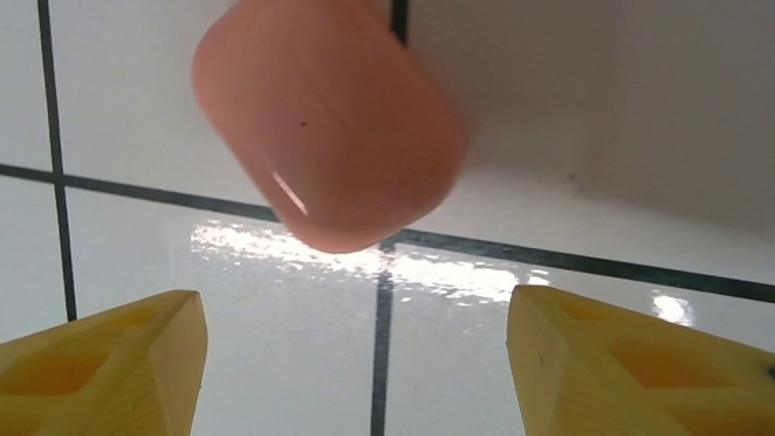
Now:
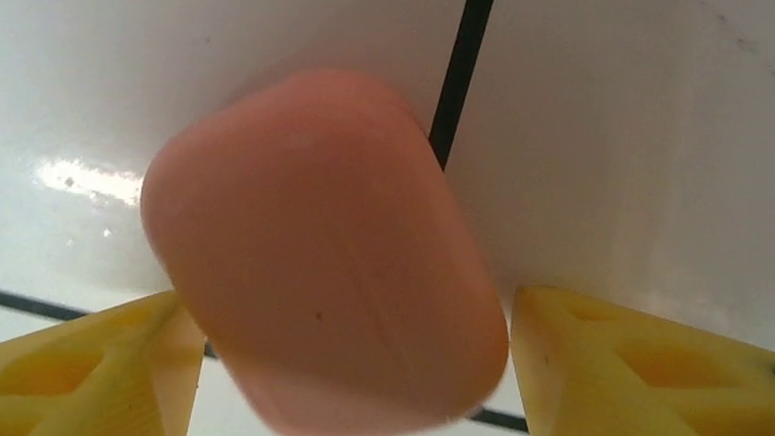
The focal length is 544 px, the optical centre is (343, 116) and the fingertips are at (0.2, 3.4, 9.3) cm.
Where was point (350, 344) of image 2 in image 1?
[330, 145]
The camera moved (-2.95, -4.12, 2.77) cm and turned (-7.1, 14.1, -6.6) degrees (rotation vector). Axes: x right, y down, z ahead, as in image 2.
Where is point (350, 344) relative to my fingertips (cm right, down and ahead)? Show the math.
Same point in image 1: (330, 145)
Lens distortion: small
Without the rotation = (330, 145) rotated by (7.1, -14.1, 6.6) degrees = (193, 67)
Parallax in y = 67 - 344 = -277 px
Pixels from centre = 67 - 116 = -49 px
Depth = (focal length * move down - pixels from centre * move ahead) / parallax = (544 * (-4.12) - (-49) * 2.77) / (-277) = (-2241.28 - (-135.73)) / (-277) = -2105.55 / (-277) = 7.6 cm
Right of the camera = (x - centre x) * depth / focal length = (350 - 343) * 7.6 / 544 = 0.1 cm
Down from the camera = (y - centre y) * depth / focal length = (344 - 116) * 7.6 / 544 = 3.2 cm
Offset = (right, down, depth) - fingertips = (0.1, 3.2, 7.6) - (0.2, 3.4, 9.3) = (-0.1, -0.2, -1.7) cm
Would closing now pinch that exact spot? yes
